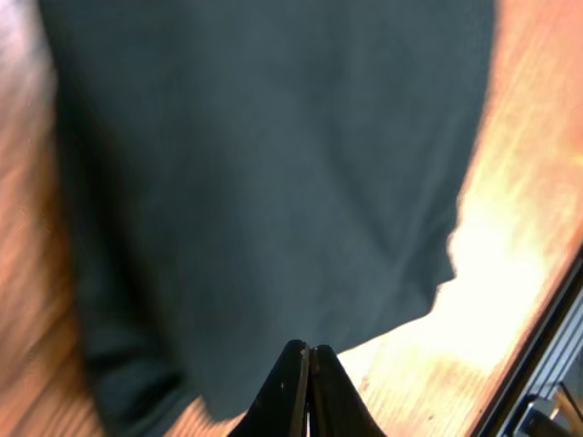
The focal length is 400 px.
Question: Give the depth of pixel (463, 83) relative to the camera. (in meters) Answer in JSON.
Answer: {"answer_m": 0.225}

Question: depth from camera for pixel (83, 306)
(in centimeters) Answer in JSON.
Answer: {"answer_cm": 15.2}

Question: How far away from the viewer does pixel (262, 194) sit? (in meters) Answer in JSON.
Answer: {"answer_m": 0.165}

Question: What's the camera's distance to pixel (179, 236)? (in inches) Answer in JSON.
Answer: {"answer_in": 5.9}

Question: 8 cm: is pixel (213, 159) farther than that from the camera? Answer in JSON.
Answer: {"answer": true}

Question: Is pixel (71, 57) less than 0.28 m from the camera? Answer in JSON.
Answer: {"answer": true}

